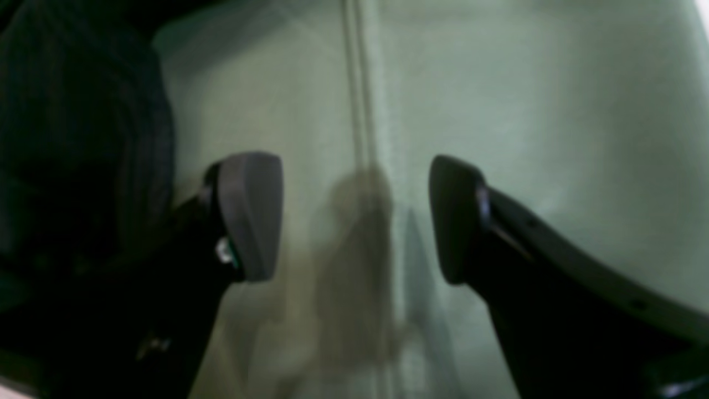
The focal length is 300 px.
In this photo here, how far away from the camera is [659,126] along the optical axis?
14.4 centimetres

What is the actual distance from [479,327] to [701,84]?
15.9 cm

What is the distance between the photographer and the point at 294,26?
153 millimetres

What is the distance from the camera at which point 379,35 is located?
151 mm

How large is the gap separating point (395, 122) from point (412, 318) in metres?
0.10

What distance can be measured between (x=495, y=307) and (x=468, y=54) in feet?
0.41

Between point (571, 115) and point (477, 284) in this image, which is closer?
point (477, 284)

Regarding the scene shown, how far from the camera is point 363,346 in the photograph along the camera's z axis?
152mm

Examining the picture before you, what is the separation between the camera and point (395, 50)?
0.493ft

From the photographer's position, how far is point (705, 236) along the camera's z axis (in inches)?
5.62

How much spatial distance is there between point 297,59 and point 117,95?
9.1cm

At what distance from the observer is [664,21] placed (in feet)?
0.47

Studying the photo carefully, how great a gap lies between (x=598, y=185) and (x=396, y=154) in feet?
0.33

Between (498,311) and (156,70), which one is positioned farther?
(156,70)

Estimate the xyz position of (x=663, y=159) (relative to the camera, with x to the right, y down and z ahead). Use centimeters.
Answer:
(14.9, -1.9, 14.4)

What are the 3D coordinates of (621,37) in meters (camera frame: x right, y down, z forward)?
(0.129, -0.079, 0.145)

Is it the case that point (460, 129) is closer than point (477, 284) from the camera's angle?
No

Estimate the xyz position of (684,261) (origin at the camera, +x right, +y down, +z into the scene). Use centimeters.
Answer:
(15.9, 3.0, 14.3)

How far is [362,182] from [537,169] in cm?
8.6

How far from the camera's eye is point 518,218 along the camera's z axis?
2.81 inches

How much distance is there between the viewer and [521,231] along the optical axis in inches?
2.63
